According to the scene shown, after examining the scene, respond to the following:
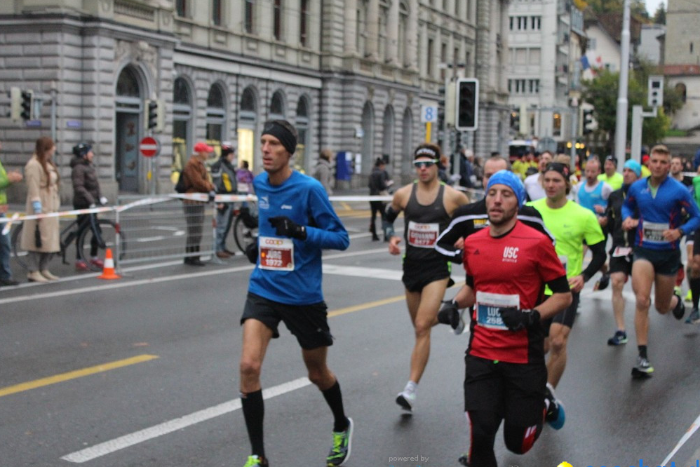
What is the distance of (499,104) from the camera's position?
78.3 meters

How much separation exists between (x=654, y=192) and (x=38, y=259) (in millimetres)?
8472

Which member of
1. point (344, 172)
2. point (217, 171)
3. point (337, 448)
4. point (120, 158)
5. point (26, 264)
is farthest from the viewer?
point (344, 172)

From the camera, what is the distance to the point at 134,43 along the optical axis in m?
33.1

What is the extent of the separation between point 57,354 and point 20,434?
2.56 m

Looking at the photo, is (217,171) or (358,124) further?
(358,124)

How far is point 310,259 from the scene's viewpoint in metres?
5.80

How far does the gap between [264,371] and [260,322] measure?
9.20 ft

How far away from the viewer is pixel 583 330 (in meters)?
11.0

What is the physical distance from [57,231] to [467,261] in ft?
31.8

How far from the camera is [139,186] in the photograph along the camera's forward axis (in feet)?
115

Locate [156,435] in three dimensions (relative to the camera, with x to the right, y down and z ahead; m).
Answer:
(-1.24, 1.29, 6.36)

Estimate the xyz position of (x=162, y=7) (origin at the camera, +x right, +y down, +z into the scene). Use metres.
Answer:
(-6.54, -7.89, 34.75)

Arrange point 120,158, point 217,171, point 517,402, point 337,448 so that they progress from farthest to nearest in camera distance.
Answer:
point 120,158, point 217,171, point 337,448, point 517,402

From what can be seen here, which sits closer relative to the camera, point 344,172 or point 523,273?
point 523,273

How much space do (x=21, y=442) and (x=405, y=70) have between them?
2140 inches

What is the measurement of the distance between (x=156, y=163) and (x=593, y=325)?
25453 mm

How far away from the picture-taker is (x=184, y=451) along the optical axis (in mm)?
6030

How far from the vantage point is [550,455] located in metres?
6.27

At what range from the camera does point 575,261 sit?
765cm

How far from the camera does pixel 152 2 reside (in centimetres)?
3484

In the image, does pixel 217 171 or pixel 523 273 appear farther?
pixel 217 171

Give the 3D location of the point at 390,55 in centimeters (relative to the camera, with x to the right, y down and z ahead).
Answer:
(231, -1020, 5727)
